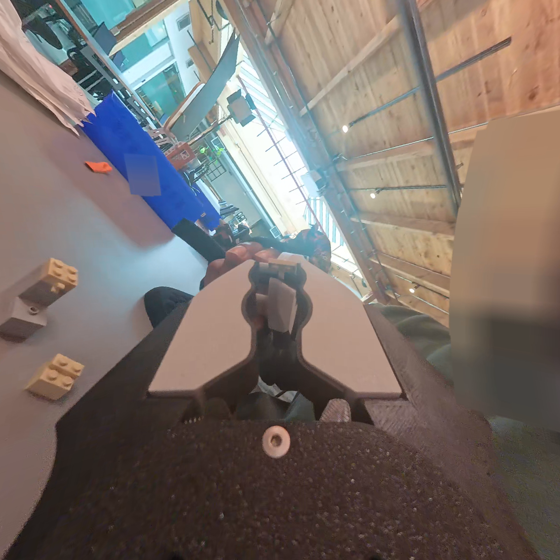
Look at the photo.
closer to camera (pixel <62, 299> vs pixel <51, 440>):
Pixel <51, 440>.
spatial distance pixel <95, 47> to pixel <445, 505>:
3546 millimeters.
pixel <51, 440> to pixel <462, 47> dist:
3414 millimeters.
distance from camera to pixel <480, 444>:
202 millimeters.
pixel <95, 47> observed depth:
2192 millimeters.
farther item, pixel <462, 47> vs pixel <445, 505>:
Pixel <462, 47>.
